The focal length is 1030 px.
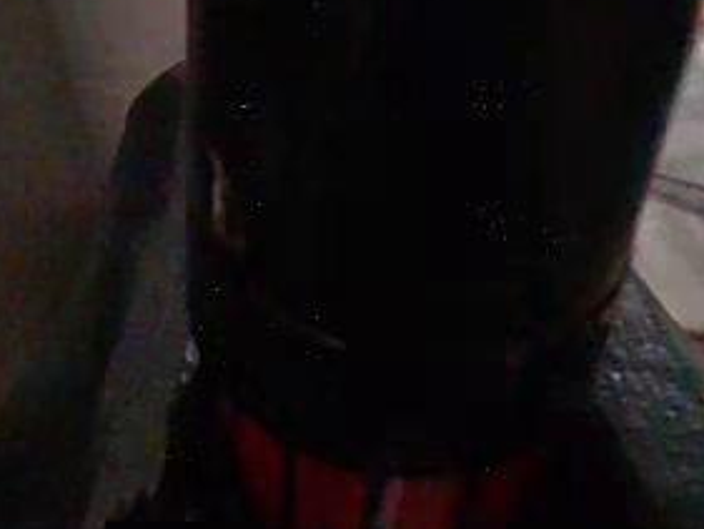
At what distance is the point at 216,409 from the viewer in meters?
0.063

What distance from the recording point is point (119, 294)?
0.069m

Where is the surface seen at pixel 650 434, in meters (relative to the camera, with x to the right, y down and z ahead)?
(0.018, 0.010, 0.065)

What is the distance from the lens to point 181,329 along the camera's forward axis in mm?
66

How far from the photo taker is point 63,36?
780mm

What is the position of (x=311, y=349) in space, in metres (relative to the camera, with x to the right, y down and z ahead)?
(-0.002, 0.005, 0.058)

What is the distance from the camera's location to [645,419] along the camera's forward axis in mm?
65

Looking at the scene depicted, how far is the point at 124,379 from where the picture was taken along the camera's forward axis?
0.063m

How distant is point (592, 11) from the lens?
0.210ft

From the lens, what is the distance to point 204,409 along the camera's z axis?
0.208 feet

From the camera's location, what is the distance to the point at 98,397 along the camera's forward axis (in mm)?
62

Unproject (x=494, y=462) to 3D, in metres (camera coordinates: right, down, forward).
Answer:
(0.009, 0.012, 0.065)
